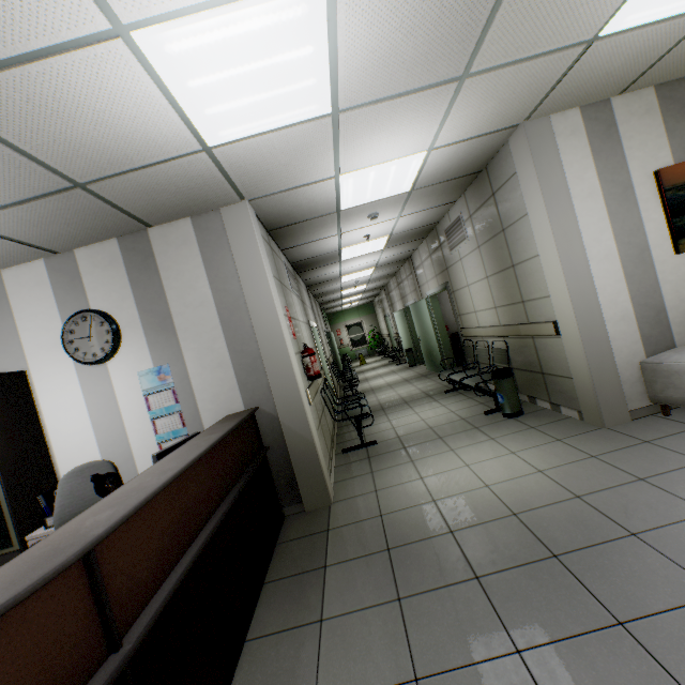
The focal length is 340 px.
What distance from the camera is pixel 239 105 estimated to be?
7.30ft

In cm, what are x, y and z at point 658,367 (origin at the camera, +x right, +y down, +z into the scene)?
(313, 25, 338)

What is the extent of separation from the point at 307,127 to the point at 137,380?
2.96m

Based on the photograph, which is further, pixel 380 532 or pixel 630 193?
pixel 630 193

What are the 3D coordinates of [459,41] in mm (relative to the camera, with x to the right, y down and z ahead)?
(755, -1941, 2207)

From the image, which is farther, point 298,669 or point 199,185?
point 199,185

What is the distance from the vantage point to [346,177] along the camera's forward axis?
12.0 feet

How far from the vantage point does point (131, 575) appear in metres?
1.42

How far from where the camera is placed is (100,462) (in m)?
2.99

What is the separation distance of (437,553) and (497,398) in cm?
309

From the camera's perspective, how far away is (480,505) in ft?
9.36

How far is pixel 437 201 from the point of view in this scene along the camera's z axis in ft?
17.5

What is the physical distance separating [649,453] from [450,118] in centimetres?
339

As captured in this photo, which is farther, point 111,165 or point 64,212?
point 64,212

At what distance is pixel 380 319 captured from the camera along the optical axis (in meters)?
20.0

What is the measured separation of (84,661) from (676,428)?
4481 millimetres

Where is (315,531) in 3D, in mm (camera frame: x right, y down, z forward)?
(-252, 1745, 3164)

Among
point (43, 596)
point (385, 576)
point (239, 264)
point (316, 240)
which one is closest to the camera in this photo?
point (43, 596)

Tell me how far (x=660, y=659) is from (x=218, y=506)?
2349 millimetres

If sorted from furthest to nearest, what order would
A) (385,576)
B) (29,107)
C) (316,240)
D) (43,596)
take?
(316,240) > (385,576) > (29,107) > (43,596)

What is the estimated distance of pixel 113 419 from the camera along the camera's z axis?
3617 mm

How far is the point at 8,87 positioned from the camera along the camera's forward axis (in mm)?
1690

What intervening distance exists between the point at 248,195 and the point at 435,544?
3515 millimetres
